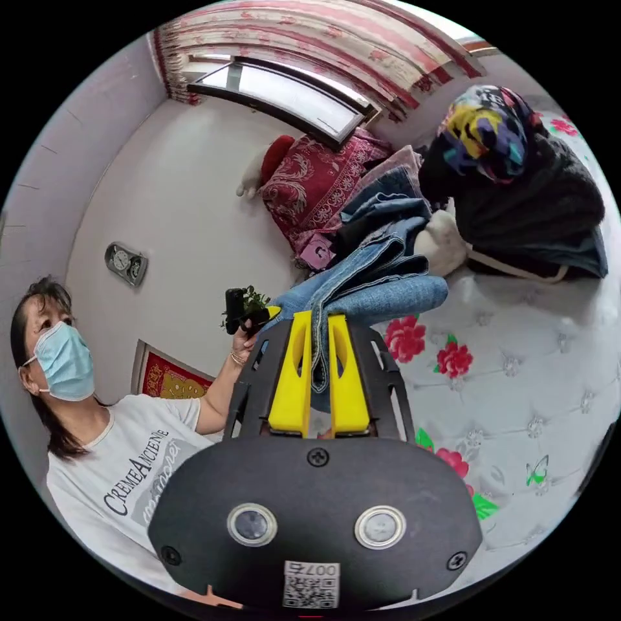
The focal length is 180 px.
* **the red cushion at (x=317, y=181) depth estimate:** 1.16 meters
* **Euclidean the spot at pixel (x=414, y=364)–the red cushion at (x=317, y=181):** 1.38 meters
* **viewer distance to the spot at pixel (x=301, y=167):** 1.14 meters
